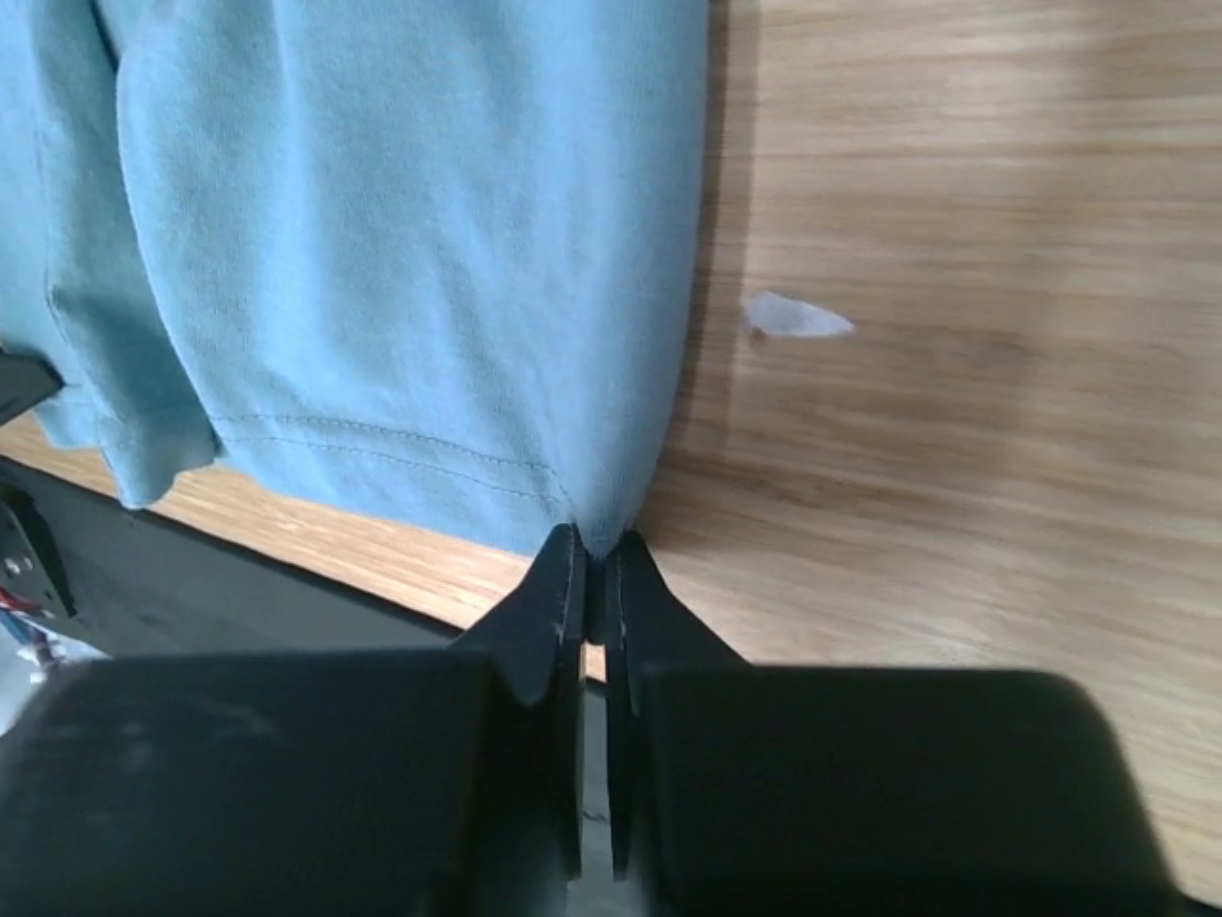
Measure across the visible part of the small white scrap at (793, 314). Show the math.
True span ~ 1.5 cm
Endpoints: (747, 312), (842, 318)
Span in the image = sqrt((842 - 747)**2 + (318 - 312)**2) = 95 px
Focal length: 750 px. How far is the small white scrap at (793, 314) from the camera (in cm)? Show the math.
Distance from the camera = focal length * true span / span in the image = 750 * 1.5 / 95 = 11.8 cm
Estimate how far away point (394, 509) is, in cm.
17.5
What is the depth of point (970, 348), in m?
0.103
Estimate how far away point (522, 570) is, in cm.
17.6
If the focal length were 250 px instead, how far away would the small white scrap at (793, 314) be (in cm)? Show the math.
Distance from the camera = focal length * true span / span in the image = 250 * 1.5 / 95 = 3.9 cm
